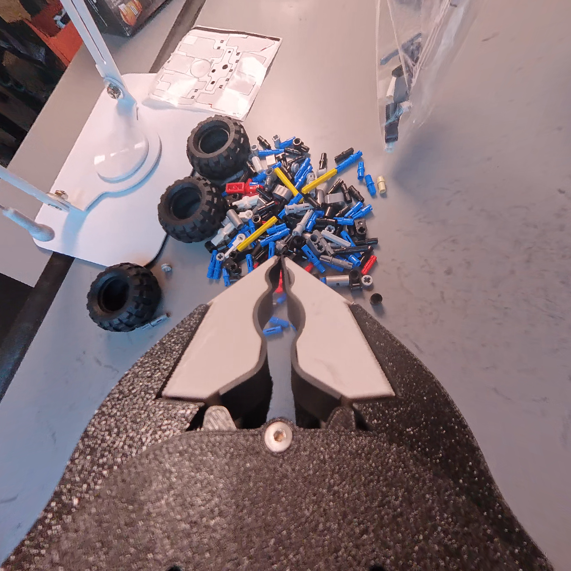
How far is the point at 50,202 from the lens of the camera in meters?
0.221

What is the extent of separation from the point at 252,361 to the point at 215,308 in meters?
0.031

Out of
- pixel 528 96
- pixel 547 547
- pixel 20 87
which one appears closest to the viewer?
pixel 547 547

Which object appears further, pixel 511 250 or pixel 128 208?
pixel 128 208

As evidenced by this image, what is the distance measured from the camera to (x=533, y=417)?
0.133 m

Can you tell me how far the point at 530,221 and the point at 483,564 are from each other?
0.197 m

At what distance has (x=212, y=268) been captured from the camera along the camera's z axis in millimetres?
197

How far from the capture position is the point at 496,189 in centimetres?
16.7

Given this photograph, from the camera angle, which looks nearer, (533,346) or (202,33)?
(533,346)

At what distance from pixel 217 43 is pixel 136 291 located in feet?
0.937

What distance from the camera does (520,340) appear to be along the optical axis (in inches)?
5.63

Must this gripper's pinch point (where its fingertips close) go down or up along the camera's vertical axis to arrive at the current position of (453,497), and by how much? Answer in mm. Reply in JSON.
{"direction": "down", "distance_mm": 53}

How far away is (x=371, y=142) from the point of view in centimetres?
19.8

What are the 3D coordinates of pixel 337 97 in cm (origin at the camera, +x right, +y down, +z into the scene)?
(4.7, -16.9, 21.6)

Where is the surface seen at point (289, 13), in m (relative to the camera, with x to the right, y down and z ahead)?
(0.004, -0.292, 0.257)

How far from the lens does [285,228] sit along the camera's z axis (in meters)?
0.187

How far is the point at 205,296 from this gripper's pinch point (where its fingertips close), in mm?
83

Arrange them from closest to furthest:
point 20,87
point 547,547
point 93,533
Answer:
point 93,533 < point 547,547 < point 20,87

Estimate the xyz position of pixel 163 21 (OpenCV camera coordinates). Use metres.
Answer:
(-0.155, -0.335, 0.304)

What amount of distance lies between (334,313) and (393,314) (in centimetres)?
8.8

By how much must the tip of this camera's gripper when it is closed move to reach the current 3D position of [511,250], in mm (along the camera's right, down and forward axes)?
(147, -8, 3)

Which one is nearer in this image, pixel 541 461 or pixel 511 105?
pixel 541 461

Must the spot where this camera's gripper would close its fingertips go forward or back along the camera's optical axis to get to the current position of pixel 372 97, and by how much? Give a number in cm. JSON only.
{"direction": "forward", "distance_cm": 5.6}

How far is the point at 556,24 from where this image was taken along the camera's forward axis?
0.187 meters

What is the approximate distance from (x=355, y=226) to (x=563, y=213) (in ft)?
0.424

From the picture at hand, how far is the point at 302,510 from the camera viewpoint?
1.66 inches

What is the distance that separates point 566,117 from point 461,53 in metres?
0.096
